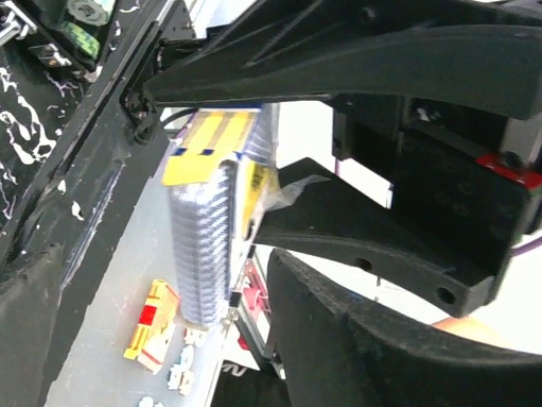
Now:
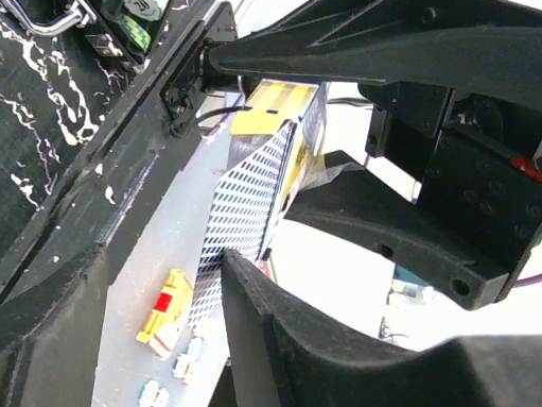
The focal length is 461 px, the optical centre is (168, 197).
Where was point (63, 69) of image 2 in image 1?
[9, 85]
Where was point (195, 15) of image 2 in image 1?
[149, 16]
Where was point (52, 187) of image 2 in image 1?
[12, 211]
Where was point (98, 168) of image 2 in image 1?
[60, 185]
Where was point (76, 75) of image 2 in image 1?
[25, 90]
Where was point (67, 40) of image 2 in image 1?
[10, 54]
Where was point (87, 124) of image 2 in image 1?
[43, 141]
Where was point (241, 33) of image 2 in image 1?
[197, 31]
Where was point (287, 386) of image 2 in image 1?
on the gripper
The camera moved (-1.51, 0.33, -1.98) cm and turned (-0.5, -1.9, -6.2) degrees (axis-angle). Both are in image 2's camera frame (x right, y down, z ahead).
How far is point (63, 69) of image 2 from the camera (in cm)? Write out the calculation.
In image 1: (9, 85)
Lens distortion: small
With the camera's turn undone = (9, 85) rotated by (0.5, 1.9, 6.2) degrees = (39, 66)
Parallax in x = 39 - 63 = -24 px
Pixels from centre = 39 - 168 = -129 px
Depth = (focal length * move right - pixels from centre * move ahead) / parallax = (461 * (-1.51) - (-129) * (-1.98)) / (-24) = (-696.11 - 255.42) / (-24) = -951.53 / (-24) = 39.6 cm
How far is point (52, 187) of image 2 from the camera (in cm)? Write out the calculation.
In image 1: (12, 211)
Lens distortion: small
With the camera's turn undone = (12, 211) rotated by (0.5, 1.9, 6.2) degrees = (28, 191)
Parallax in x = 28 - 52 = -24 px
Pixels from centre = 28 - 168 = -140 px
Depth = (focal length * move right - pixels from centre * move ahead) / parallax = (461 * (-1.51) - (-140) * (-1.98)) / (-24) = (-696.11 - 277.2) / (-24) = -973.31 / (-24) = 40.6 cm
